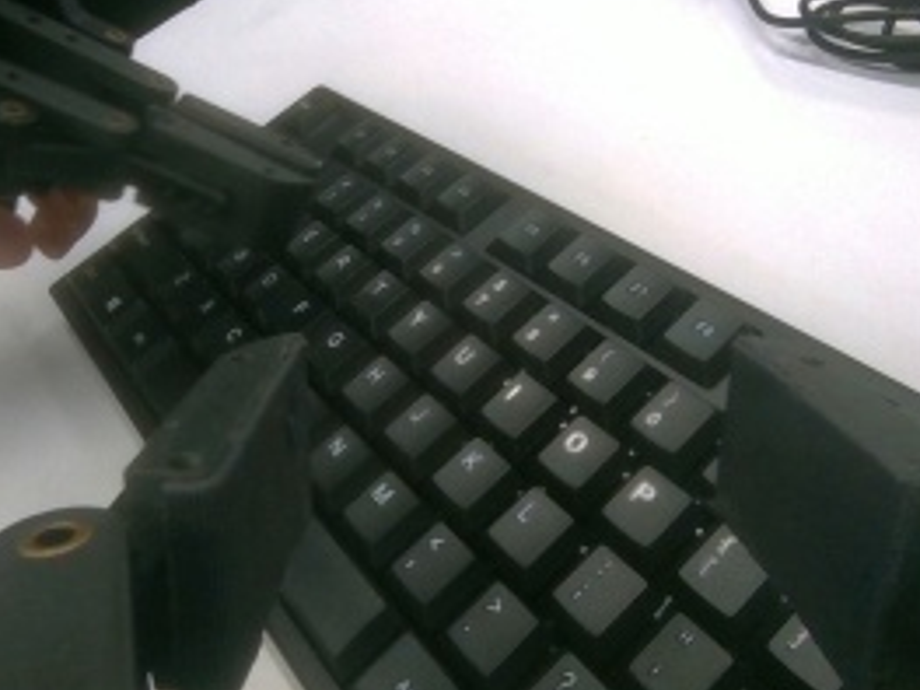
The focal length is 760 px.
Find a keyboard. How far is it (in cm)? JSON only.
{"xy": [533, 607], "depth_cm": 14.9}
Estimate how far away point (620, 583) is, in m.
0.142
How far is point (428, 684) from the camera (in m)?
0.142
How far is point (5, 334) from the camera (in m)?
0.283
